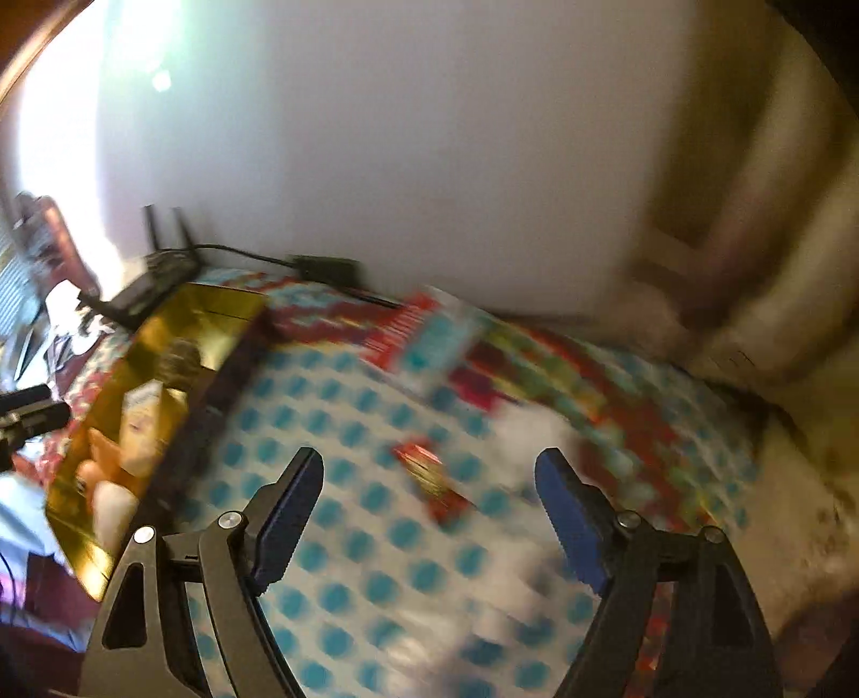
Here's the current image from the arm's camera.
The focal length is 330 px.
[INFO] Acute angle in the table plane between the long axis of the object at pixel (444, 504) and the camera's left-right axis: 59°
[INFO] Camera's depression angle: 49°
